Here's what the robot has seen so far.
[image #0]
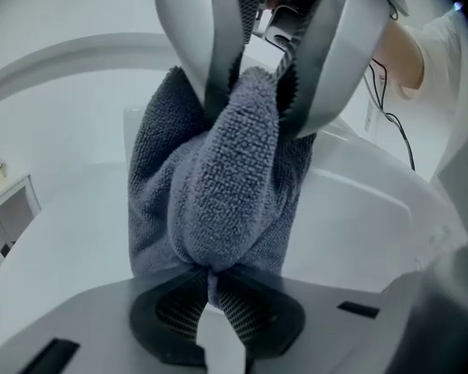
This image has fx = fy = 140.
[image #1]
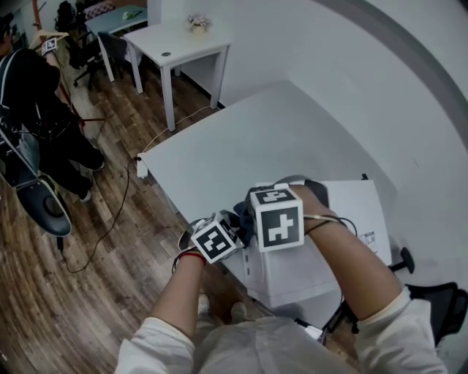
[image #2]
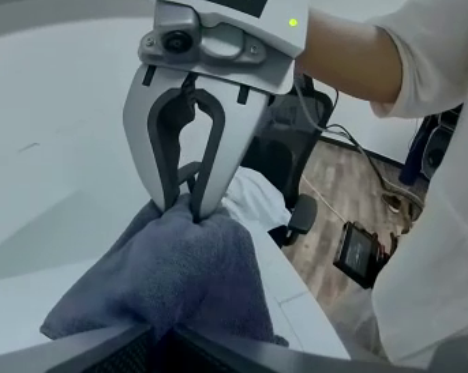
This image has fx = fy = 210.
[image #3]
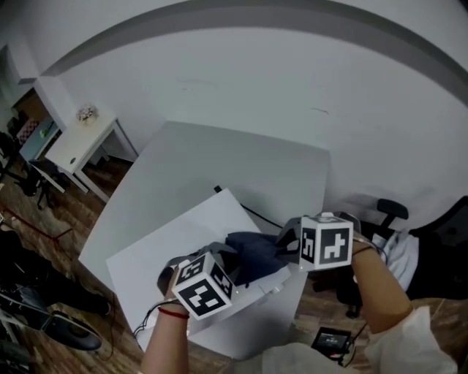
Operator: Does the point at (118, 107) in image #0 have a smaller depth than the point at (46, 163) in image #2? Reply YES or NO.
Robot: NO.
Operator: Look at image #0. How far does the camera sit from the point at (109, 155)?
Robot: 66.7 cm.
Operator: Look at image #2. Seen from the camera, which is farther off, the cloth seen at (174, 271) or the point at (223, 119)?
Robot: The point at (223, 119).
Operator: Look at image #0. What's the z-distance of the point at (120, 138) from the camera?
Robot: 66.6 cm.
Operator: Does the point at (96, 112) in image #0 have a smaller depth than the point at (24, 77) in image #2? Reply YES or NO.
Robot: NO.
